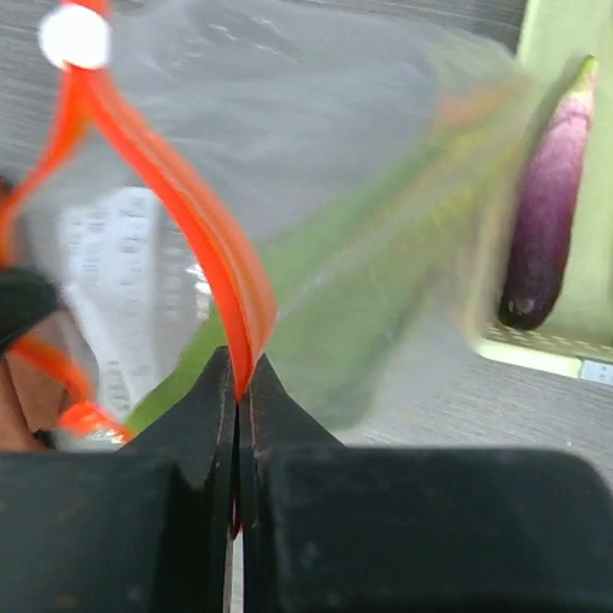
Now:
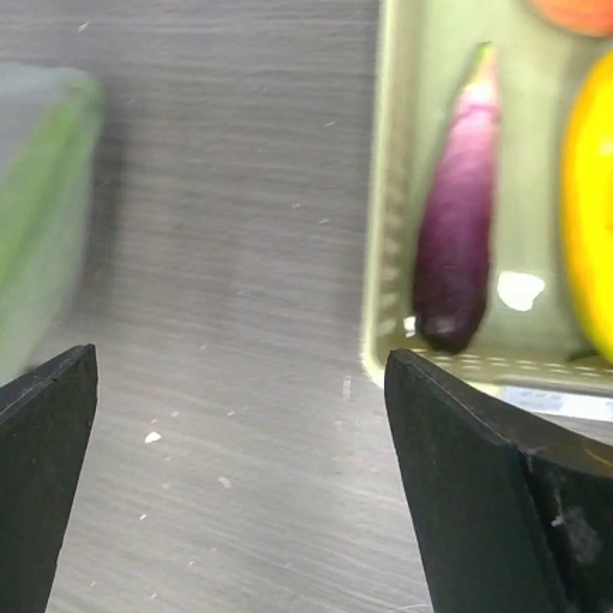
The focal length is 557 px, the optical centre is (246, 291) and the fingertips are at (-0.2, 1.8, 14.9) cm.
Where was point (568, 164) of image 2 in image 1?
out of view
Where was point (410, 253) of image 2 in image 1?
[506, 237]
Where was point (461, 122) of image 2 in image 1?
[561, 124]
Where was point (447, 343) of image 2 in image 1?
[521, 321]
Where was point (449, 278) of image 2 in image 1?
[536, 264]
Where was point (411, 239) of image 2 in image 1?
[508, 224]
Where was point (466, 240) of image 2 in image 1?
[553, 232]
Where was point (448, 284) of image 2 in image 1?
[534, 268]
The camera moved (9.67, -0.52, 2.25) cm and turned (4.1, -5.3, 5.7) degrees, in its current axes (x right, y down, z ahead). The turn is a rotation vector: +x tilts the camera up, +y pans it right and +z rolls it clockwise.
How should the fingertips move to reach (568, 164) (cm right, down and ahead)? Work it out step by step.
In image 1: out of view, so can't triangulate
Depth ≈ 29.3 cm
Right of the camera ≈ 17.1 cm
Down from the camera ≈ -6.8 cm
Offset = (right, down, depth) - fingertips = (17.1, -6.8, 29.3) - (-0.2, 1.8, 14.9) = (17.3, -8.6, 14.4) cm
If I closed now, would that point be between the fingertips? no
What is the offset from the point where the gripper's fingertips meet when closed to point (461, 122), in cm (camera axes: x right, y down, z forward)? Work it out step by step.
In image 1: (561, 124)
Lens distortion: small
Without the rotation = (561, 124) rotated by (-4.1, 5.3, -5.7) degrees = (608, 124)
Parallax in x = 608 - 461 = 147 px
Pixels from centre = 608 - 246 = 362 px
Depth = (focal length · move right - pixels from centre · move ahead) / parallax = (557 · 9.67 - 362 · 2.25) / 147 = (5386.19 - 814.5) / 147 = 4571.69 / 147 = 31.1 cm
Right of the camera = (x - centre x) · depth / focal length = (461 - 246) · 31.1 / 557 = 12.0 cm
Down from the camera = (y - centre y) · depth / focal length = (122 - 291) · 31.1 / 557 = -9.4 cm
Offset = (right, down, depth) - fingertips = (12.0, -9.4, 31.1) - (-0.2, 1.8, 14.9) = (12.2, -11.2, 16.2) cm
If I closed now, would that point be between the fingertips? no
